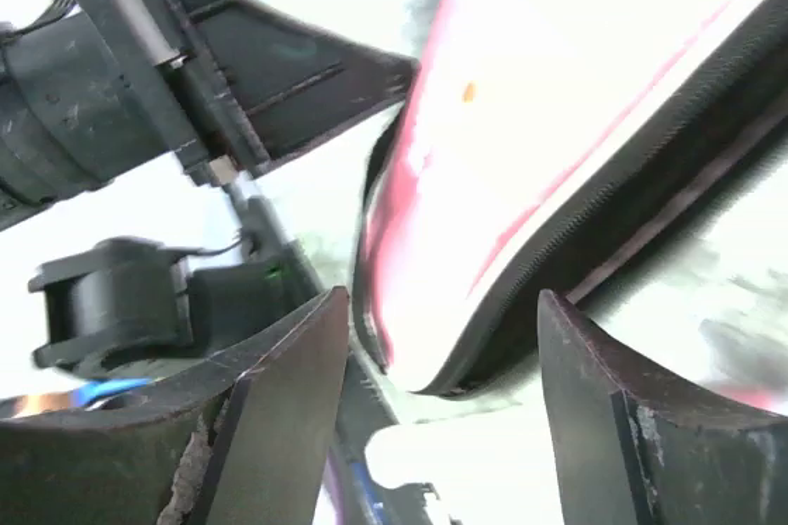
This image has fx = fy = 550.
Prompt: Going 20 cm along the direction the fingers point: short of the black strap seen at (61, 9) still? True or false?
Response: false

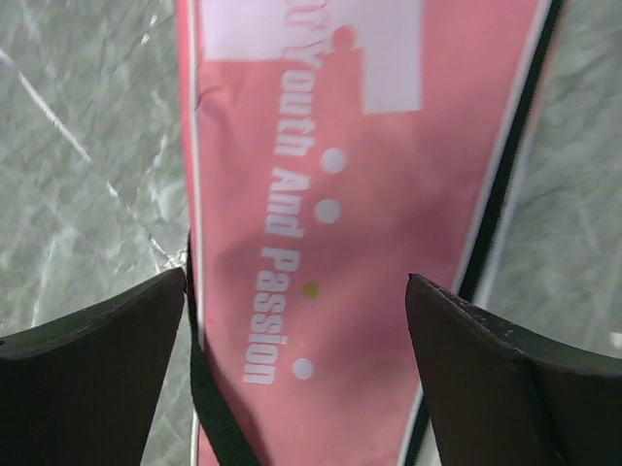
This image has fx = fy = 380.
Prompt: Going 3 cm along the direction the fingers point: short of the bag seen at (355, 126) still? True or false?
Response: true

